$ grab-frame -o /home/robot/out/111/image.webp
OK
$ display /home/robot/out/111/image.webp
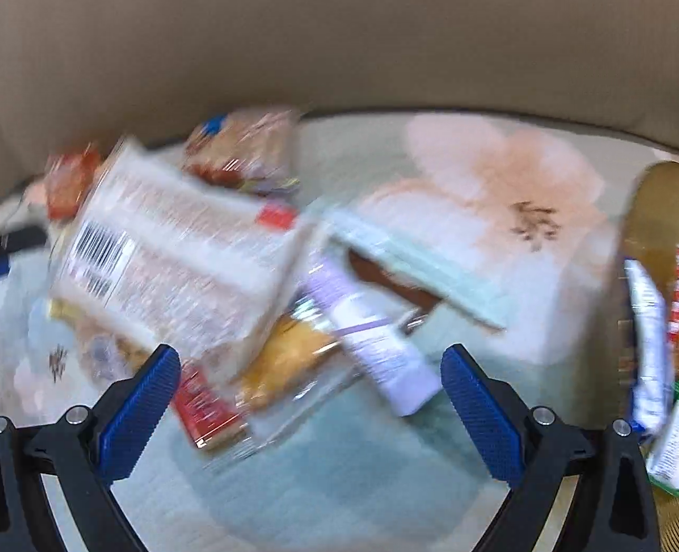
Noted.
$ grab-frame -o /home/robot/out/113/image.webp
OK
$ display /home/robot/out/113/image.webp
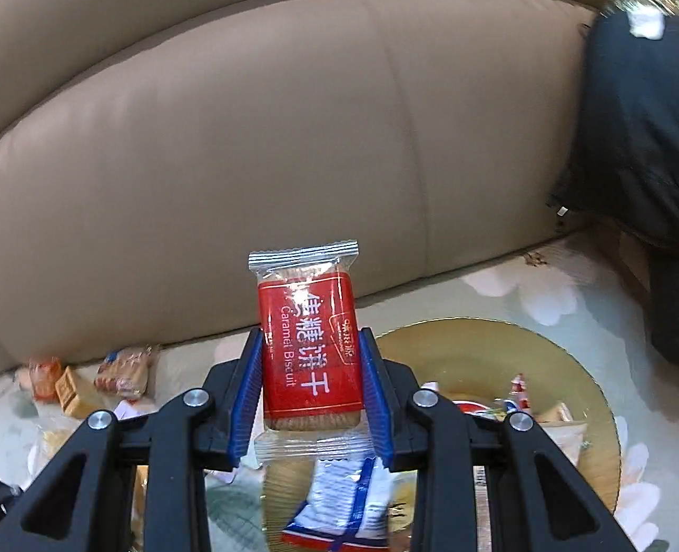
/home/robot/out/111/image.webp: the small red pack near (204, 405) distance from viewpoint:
14.9 cm
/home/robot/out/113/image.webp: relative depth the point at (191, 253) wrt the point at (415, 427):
20.8 cm
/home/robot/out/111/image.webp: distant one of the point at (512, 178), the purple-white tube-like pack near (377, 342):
the point at (512, 178)
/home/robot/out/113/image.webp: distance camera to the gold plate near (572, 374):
20.5 cm
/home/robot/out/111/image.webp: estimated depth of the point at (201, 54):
15.9 cm
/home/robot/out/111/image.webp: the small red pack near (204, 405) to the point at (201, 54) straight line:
21.2 cm
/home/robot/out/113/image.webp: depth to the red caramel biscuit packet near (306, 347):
11.3 cm
